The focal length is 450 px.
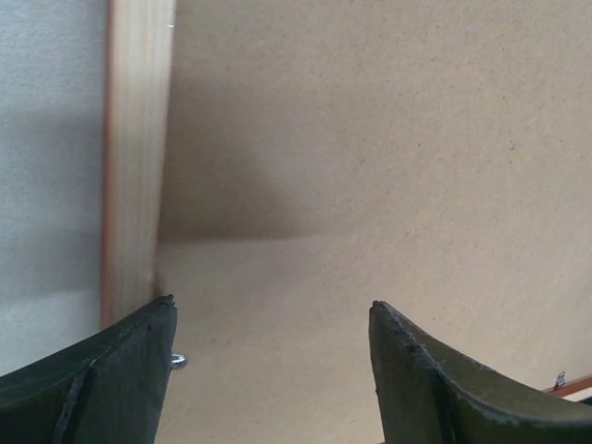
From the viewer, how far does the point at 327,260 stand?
0.191 metres

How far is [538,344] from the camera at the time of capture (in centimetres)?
32.2

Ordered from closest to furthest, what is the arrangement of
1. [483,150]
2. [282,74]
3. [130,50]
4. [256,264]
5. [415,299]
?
[130,50], [282,74], [256,264], [483,150], [415,299]

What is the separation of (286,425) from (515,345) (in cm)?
17.7

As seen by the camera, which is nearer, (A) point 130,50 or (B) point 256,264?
(A) point 130,50

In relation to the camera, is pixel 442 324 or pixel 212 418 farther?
pixel 442 324

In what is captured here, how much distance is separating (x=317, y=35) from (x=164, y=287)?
10.1 centimetres

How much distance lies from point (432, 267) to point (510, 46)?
0.105 m

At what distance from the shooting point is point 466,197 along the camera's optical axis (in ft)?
0.686

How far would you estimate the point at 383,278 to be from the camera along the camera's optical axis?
21.2cm

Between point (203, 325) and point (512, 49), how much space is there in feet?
0.546

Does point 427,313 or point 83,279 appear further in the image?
point 427,313

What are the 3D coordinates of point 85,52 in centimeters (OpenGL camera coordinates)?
(-5.6, 4.5, -11.9)

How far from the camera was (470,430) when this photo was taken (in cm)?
6.6

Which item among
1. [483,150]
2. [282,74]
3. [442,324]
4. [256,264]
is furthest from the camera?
[442,324]

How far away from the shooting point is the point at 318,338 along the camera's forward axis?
0.212 metres

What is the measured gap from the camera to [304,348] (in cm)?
21.1

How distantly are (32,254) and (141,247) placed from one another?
3.2 centimetres

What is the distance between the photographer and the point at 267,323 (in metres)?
0.193

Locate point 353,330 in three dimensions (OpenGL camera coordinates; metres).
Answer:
(0.029, -0.054, -0.221)

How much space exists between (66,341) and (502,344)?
26.6 cm

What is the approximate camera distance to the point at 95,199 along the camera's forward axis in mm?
138

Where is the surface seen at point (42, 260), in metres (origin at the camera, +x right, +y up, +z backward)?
(-0.080, -0.012, -0.140)
